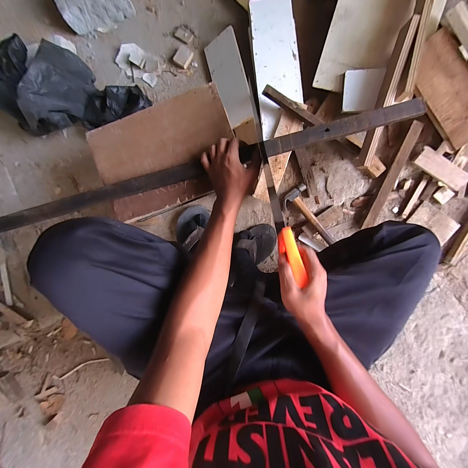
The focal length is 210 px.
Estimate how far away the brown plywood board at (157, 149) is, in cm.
47.9
